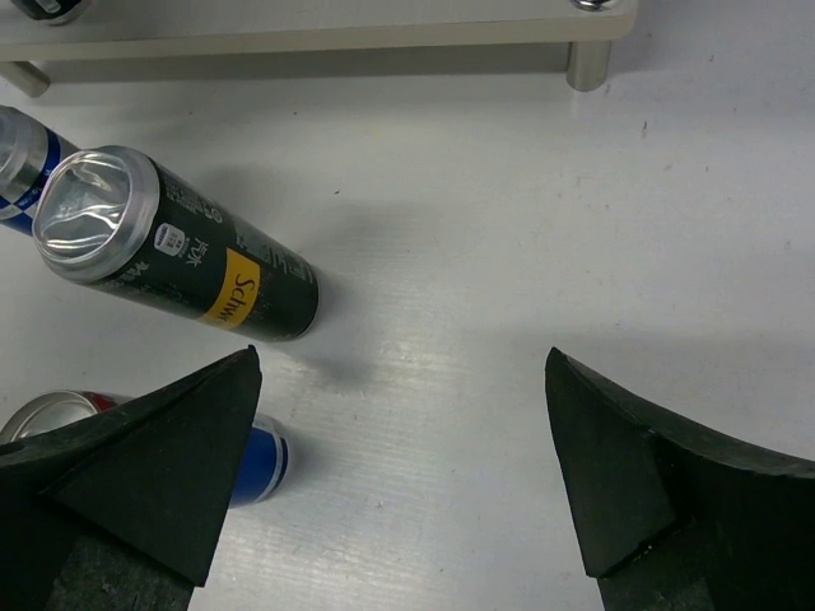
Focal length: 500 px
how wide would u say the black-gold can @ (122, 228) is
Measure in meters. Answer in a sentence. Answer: Width-wise, the black-gold can @ (122, 228) comes in at 0.051m.
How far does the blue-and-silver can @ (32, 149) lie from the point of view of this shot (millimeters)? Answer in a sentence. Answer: The z-distance from the camera to the blue-and-silver can @ (32, 149) is 226mm.
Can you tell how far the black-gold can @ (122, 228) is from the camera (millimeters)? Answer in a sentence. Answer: The black-gold can @ (122, 228) appears at a camera distance of 176mm.
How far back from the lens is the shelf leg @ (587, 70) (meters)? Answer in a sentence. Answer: In camera coordinates, the shelf leg @ (587, 70) has a depth of 0.297m.
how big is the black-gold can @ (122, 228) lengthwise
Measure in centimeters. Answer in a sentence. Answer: The longest visible dimension of the black-gold can @ (122, 228) is 14.3cm.
